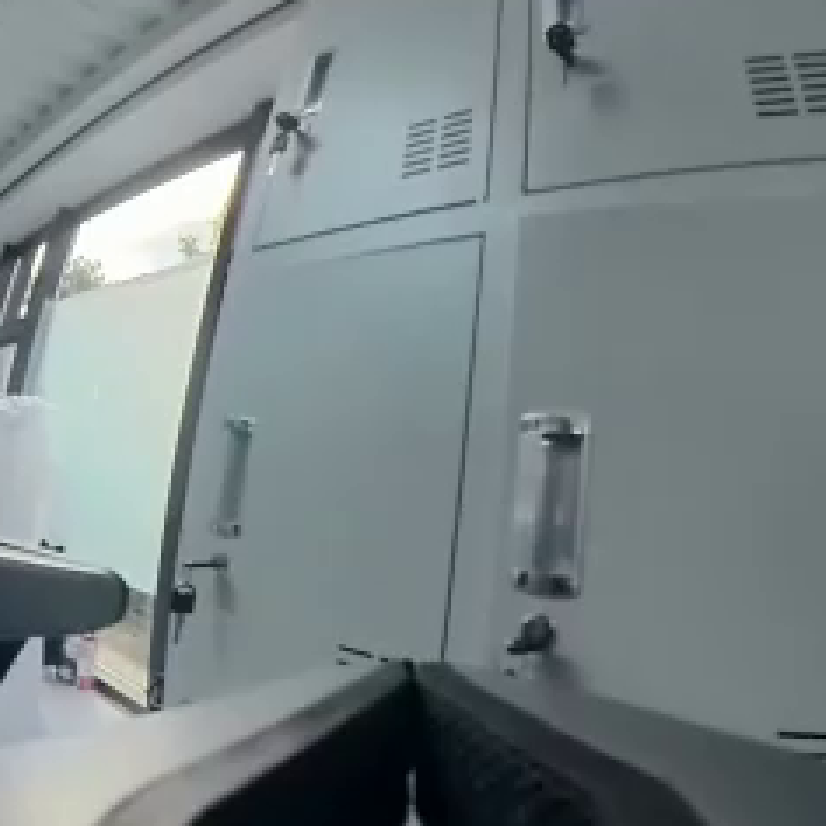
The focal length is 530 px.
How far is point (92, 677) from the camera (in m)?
1.588
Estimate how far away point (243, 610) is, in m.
0.418
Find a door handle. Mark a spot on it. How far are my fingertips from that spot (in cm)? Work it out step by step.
Where the fingertips would meet: at (389, 648), depth ≈ 10.7 cm
Door handle: at (551, 505), depth ≈ 31.6 cm
Ahead = object depth − fingertip depth = 31.6 − 10.7 = 20.9 cm
Right of the fingertips ≈ 8.6 cm
Down from the fingertips ≈ 1.2 cm
Distance = √(ahead² + right² + down²) = √(20.9² + 8.6² + 1.2²) = 22.6 cm
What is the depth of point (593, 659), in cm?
28.0
